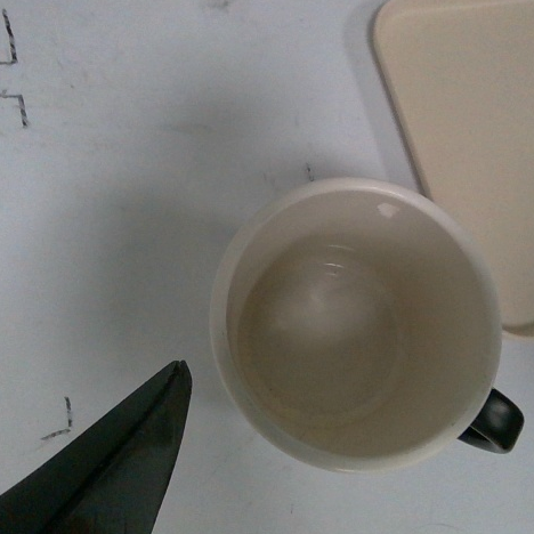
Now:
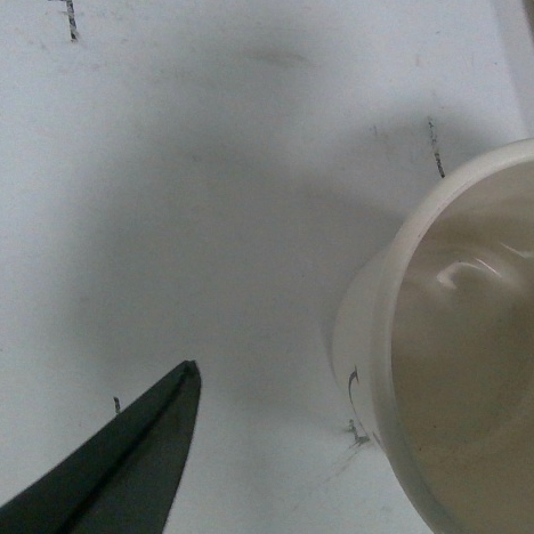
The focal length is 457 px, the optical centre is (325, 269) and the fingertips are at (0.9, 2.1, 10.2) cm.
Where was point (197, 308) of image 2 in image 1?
[129, 323]
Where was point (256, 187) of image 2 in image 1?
[172, 227]
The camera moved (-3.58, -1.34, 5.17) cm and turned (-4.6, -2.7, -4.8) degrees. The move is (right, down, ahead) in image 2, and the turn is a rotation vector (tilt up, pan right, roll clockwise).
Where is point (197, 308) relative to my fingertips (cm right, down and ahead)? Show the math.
Match in image 1: (129, 323)
Lens distortion: small
Without the rotation = (129, 323) rotated by (4.6, 2.7, 4.8) degrees = (153, 270)
Parallax in x = 153 - 197 = -44 px
Pixels from centre = 153 - 325 = -172 px
Depth = (focal length · move right - pixels from centre · move ahead) / parallax = (457 · (-3.58) - (-172) · 5.17) / (-44) = (-1636.06 - (-889.24)) / (-44) = -746.82 / (-44) = 17.0 cm
Right of the camera = (x - centre x) · depth / focal length = (197 - 325) · 17.0 / 457 = -4.8 cm
Down from the camera = (y - centre y) · depth / focal length = (308 - 269) · 17.0 / 457 = 1.5 cm
From the fingertips = (right, down, depth) - fingertips = (-4.8, 1.5, 17.0) - (0.9, 2.1, 10.2) = (-5.7, -0.6, 6.8) cm
Would the fingertips close on that exact spot? no
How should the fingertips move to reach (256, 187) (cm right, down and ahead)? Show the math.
Match in image 1: (172, 227)
Lens distortion: small
Without the rotation = (172, 227) rotated by (4.6, 2.7, 4.8) degrees = (199, 179)
Parallax in x = 199 - 256 = -57 px
Pixels from centre = 199 - 325 = -126 px
Depth = (focal length · move right - pixels from centre · move ahead) / parallax = (457 · (-3.58) - (-126) · 5.17) / (-57) = (-1636.06 - (-651.42)) / (-57) = -984.64 / (-57) = 17.3 cm
Right of the camera = (x - centre x) · depth / focal length = (256 - 325) · 17.3 / 457 = -2.6 cm
Down from the camera = (y - centre y) · depth / focal length = (187 - 269) · 17.3 / 457 = -3.1 cm
From the fingertips = (right, down, depth) - fingertips = (-2.6, -3.1, 17.3) - (0.9, 2.1, 10.2) = (-3.5, -5.2, 7.1) cm
Would the fingertips close on that exact spot? no
